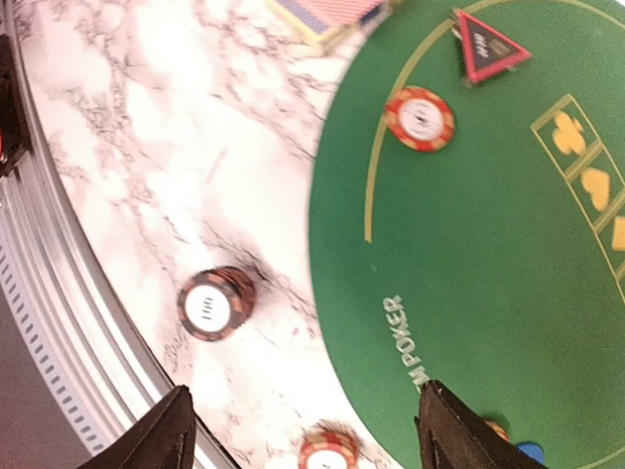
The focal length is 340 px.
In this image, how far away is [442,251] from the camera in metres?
0.206

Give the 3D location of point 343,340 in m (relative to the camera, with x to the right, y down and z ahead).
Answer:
(0.020, 0.067, 0.210)

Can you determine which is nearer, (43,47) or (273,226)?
(273,226)

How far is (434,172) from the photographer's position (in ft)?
0.679

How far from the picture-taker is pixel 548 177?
0.199 metres

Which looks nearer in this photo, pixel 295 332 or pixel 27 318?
pixel 295 332

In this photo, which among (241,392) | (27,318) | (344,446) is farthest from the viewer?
(27,318)

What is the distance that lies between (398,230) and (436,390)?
13.3cm

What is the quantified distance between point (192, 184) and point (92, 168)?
0.096 m

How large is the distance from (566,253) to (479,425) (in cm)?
19.4

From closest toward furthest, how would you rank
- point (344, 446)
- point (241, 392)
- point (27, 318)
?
point (344, 446) < point (241, 392) < point (27, 318)

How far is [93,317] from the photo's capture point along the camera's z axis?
230 mm

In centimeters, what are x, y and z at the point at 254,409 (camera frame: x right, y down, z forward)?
(-4.0, 12.2, 21.6)

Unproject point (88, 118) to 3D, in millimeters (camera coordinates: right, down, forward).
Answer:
(-188, -98, 234)

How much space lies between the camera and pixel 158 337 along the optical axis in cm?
22.3

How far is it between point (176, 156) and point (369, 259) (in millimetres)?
150

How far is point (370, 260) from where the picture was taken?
21.0cm

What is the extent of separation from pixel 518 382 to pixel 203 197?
25.7 centimetres

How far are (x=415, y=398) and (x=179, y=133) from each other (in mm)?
246

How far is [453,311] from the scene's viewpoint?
0.204 metres

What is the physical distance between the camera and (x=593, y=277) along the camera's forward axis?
7.64 inches

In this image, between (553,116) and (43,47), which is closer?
(553,116)

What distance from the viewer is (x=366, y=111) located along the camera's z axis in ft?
0.695
